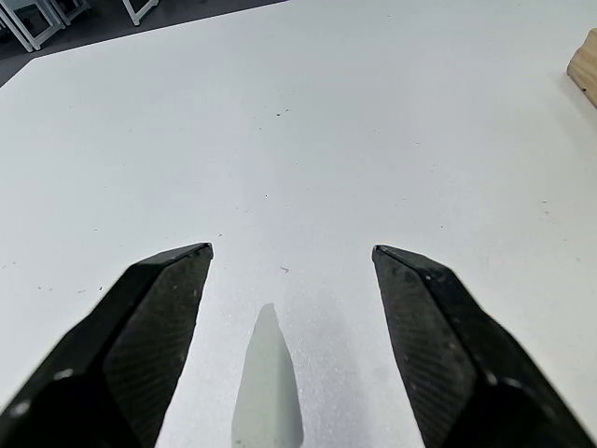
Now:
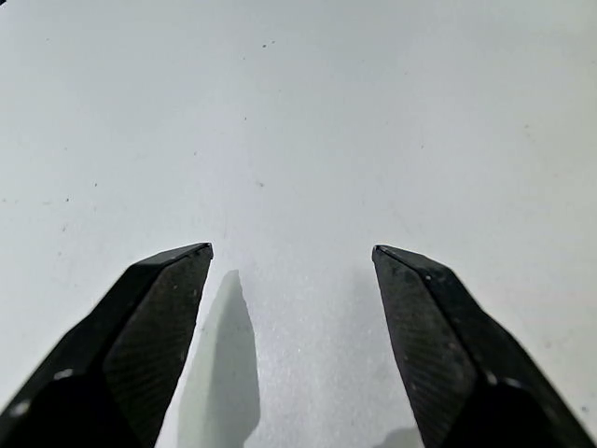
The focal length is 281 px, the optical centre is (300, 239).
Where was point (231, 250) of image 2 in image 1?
[264, 341]
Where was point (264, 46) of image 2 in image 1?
[281, 119]
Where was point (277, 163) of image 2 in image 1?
[302, 244]
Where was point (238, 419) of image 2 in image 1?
out of view
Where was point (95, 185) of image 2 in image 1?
hidden
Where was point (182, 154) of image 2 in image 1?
[211, 235]
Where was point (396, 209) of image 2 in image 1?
hidden
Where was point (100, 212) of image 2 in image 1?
hidden
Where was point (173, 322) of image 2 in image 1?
on the gripper
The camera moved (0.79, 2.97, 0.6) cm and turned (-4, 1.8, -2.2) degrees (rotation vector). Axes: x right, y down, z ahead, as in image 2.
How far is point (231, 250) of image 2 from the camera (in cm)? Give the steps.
In image 1: (264, 341)
Lens distortion: small
Corrected for the turn = (264, 341) rotated by (4, -1.8, 2.2) degrees = (252, 318)
Shift in y = 318 - 250 = 68 px
Pixels from centre = 318 - 239 = 79 px
Depth = (focal length * move down - pixels from centre * move ahead) / shift = (281 * 2.97 - 79 * 0.6) / 68 = (834.57 - 47.4) / 68 = 787.17 / 68 = 11.6 cm
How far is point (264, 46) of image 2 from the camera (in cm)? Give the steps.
In image 1: (281, 119)
Lens distortion: small
Corrected for the turn = (281, 119) rotated by (4, -1.8, 2.2) degrees = (277, 94)
Shift in y = 94 - 46 = 48 px
Pixels from centre = 94 - 239 = -145 px
Depth = (focal length * move down - pixels from centre * move ahead) / shift = (281 * 2.97 - (-145) * 0.6) / 48 = (834.57 - (-87)) / 48 = 921.57 / 48 = 19.2 cm
